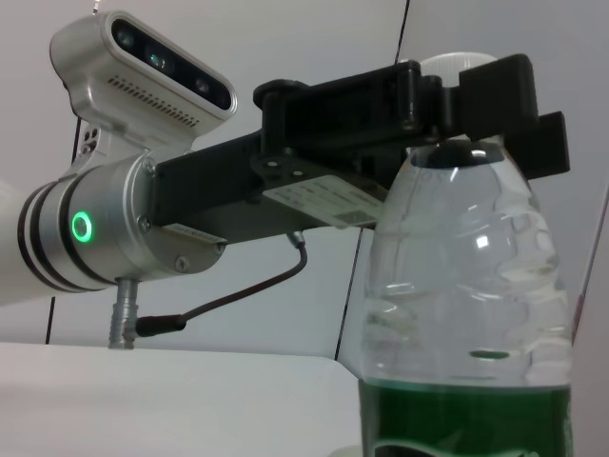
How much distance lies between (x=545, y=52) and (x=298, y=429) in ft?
1.492

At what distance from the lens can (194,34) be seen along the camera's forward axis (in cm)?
72.4

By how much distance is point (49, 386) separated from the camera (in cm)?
59.5

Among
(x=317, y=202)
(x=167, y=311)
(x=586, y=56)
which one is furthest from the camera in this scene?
(x=167, y=311)

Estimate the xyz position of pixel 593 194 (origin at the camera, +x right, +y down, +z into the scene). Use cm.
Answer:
(24.3, -3.0, 50.1)

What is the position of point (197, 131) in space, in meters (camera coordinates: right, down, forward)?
(-0.061, -0.053, 0.309)

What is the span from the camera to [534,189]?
564mm

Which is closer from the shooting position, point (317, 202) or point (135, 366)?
point (317, 202)

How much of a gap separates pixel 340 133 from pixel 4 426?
18.91 inches

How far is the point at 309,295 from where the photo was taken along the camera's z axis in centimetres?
84.6

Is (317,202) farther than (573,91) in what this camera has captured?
No

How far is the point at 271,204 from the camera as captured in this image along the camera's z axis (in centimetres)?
20.5

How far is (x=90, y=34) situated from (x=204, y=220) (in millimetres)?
101

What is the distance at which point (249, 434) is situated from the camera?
57.3cm

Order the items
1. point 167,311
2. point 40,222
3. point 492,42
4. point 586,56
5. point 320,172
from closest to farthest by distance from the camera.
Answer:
point 320,172
point 40,222
point 586,56
point 492,42
point 167,311

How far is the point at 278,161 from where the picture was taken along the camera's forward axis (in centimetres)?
17.0

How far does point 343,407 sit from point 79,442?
0.299 m

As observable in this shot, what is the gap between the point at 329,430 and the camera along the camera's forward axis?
0.617 metres

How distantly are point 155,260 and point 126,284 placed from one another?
23 millimetres

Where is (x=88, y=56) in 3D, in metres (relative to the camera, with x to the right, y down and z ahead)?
(-0.097, -0.076, 0.254)

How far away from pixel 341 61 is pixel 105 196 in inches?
24.64

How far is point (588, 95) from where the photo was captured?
0.519m

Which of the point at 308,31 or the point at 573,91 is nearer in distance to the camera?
the point at 573,91
